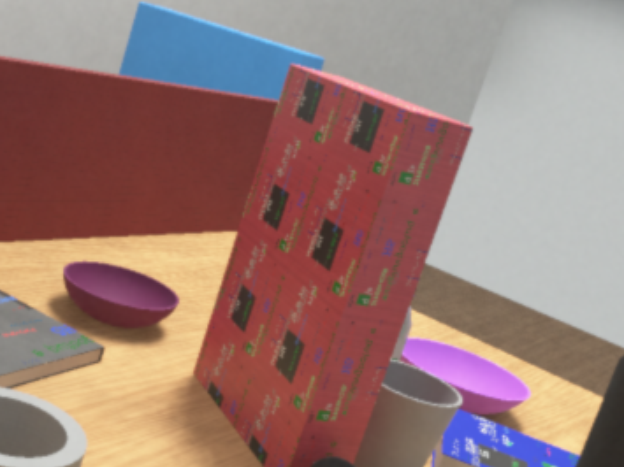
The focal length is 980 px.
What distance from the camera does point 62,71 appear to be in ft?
3.510

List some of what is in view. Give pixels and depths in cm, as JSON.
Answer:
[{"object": "bowl", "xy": [118, 290], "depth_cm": 102.3}]

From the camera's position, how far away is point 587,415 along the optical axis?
3.956 feet

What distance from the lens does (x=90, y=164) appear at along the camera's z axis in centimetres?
117.2

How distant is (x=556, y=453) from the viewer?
3.100ft

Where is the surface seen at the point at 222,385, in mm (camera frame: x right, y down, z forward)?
(-78, 131, 857)

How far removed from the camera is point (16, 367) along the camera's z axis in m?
0.754

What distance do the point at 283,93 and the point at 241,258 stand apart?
0.149 metres

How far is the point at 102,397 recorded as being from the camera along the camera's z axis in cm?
79.4

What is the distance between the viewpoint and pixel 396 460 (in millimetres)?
813

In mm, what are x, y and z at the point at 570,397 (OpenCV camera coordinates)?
(303, 195, 1252)

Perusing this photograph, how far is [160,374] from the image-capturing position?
2.893 feet
